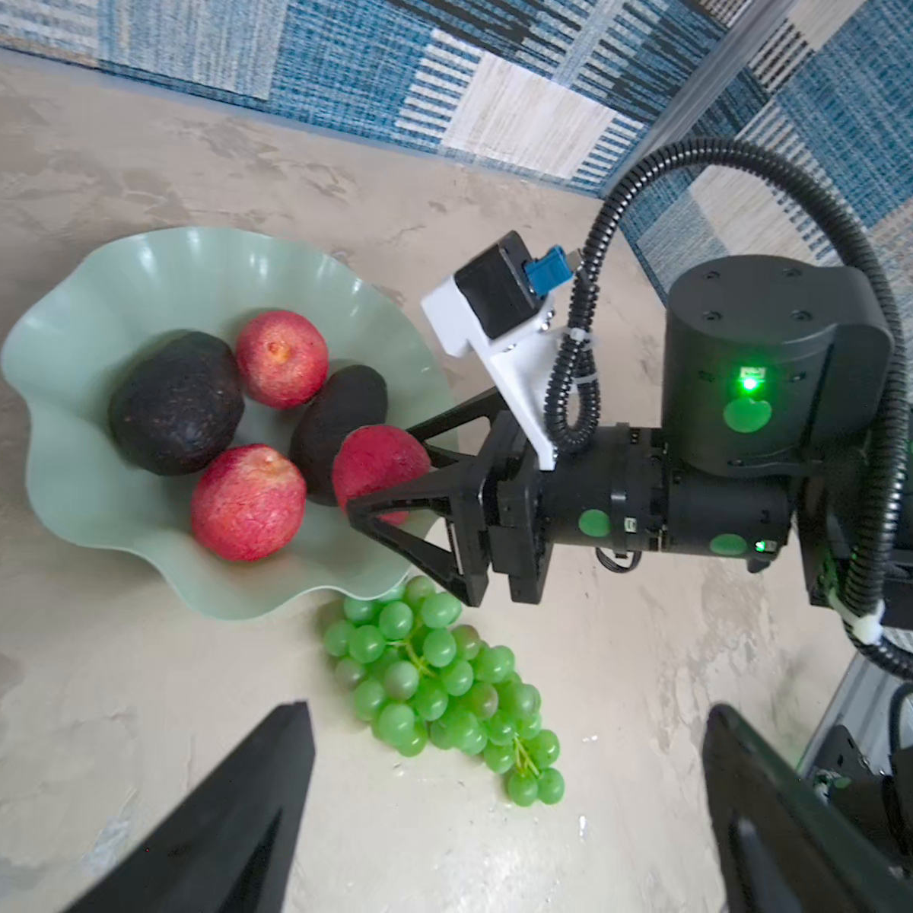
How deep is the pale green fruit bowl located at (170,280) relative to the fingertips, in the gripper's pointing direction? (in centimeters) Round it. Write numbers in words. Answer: Twenty-five centimetres.
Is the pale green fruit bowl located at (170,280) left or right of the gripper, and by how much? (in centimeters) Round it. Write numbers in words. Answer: Nineteen centimetres left.
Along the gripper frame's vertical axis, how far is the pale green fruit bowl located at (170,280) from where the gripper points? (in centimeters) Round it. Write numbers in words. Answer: Three centimetres up.
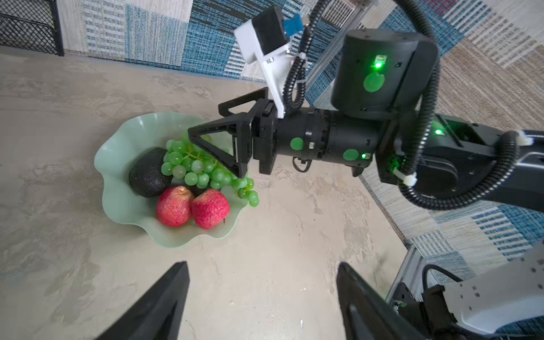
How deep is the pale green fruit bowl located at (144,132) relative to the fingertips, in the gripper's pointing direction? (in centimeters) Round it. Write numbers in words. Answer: Twenty-five centimetres.
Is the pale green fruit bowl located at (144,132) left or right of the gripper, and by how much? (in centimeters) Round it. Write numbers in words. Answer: Nineteen centimetres left.
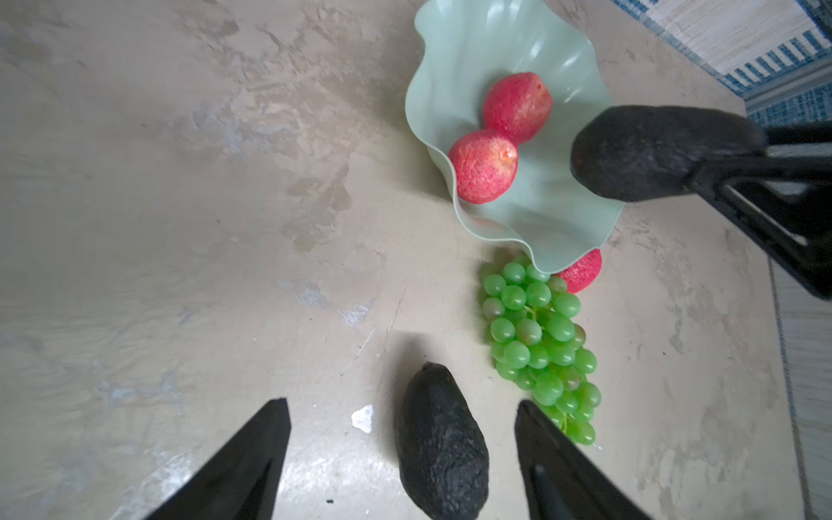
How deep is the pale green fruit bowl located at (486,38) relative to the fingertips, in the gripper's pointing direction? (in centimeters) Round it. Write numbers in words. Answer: Twenty-five centimetres.
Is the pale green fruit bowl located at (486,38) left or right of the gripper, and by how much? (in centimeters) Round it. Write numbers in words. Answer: Eight centimetres right.
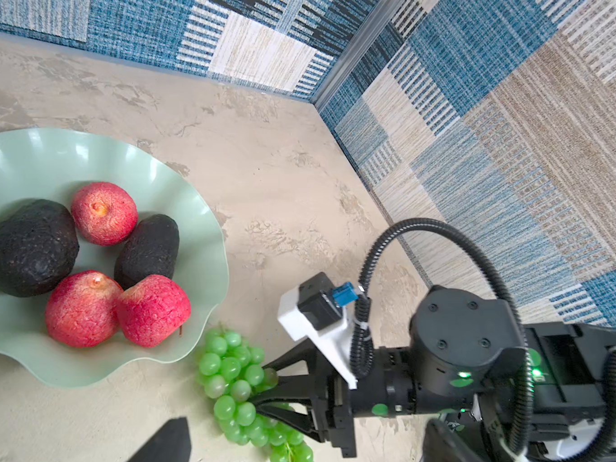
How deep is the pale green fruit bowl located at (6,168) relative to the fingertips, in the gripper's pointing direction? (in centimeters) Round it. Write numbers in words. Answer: Twenty centimetres.
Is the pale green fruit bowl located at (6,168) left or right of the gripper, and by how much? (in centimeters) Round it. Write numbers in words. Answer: Twenty-five centimetres left.
